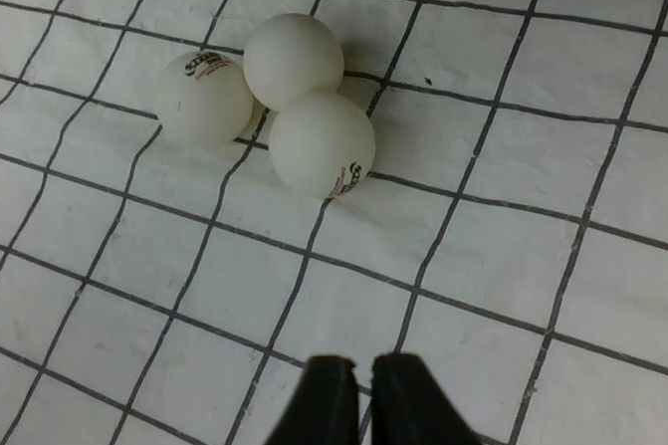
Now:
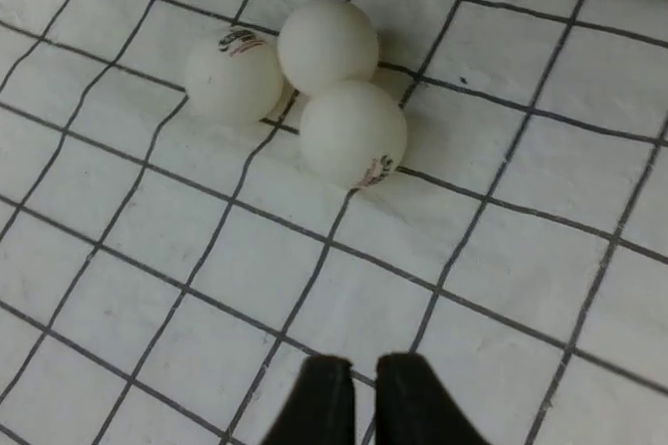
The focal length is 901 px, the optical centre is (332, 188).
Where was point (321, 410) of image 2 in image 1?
on the gripper
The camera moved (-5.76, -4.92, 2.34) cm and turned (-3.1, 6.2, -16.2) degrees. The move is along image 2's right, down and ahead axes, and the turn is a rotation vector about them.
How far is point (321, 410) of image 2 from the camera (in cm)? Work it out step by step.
In image 1: it moves with the camera, so can't triangulate
Estimated depth ≈ 9.8 cm
